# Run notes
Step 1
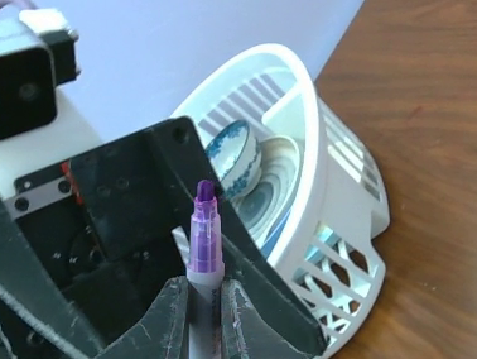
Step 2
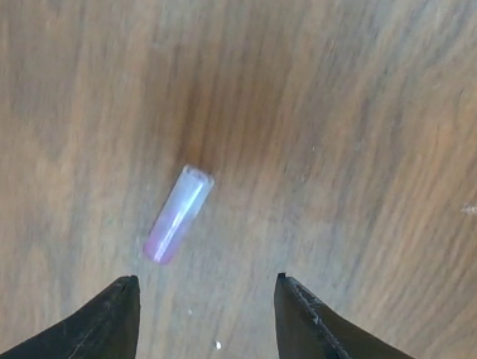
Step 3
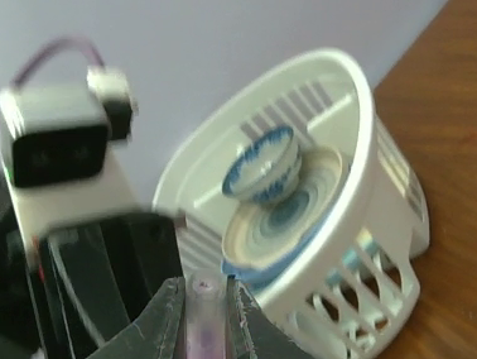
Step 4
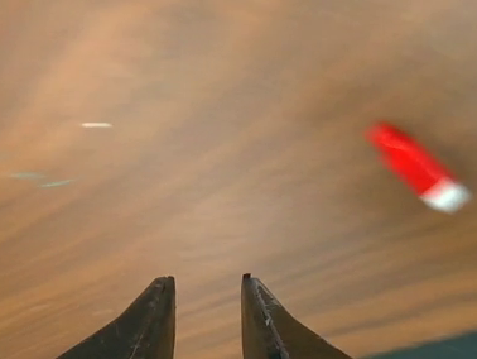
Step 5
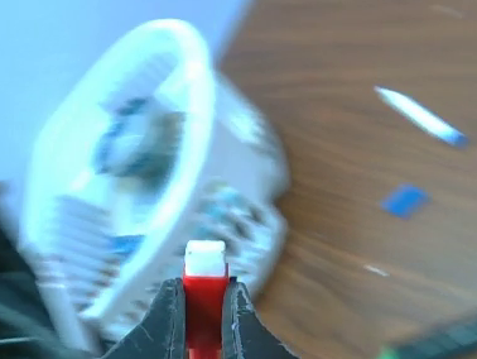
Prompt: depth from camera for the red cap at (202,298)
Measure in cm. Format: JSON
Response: {"answer_cm": 12.8}

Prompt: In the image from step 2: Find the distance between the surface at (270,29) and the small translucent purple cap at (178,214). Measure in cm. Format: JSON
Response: {"answer_cm": 7.3}

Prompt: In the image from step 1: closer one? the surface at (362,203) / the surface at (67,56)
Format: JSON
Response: {"answer": "surface at (67,56)"}

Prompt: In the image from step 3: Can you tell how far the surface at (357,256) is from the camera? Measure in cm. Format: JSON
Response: {"answer_cm": 43.7}

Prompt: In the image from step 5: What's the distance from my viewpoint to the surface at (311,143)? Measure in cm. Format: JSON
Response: {"answer_cm": 57.4}

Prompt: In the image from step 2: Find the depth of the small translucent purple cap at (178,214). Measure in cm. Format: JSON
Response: {"answer_cm": 18.9}

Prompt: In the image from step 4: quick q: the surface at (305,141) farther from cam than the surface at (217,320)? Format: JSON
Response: {"answer": false}

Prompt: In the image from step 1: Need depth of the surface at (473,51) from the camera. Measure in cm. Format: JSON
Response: {"answer_cm": 57.3}

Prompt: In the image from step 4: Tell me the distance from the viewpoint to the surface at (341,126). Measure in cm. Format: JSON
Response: {"answer_cm": 20.9}

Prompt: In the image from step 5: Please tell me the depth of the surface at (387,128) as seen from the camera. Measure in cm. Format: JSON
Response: {"answer_cm": 50.7}

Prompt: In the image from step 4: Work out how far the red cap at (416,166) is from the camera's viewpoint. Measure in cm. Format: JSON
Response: {"answer_cm": 19.7}

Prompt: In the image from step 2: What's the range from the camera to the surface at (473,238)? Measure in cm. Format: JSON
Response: {"answer_cm": 19.9}

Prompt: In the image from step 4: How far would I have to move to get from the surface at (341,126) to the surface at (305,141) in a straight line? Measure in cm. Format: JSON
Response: {"answer_cm": 1.6}

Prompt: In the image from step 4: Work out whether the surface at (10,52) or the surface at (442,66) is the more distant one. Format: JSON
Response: {"answer": "surface at (10,52)"}

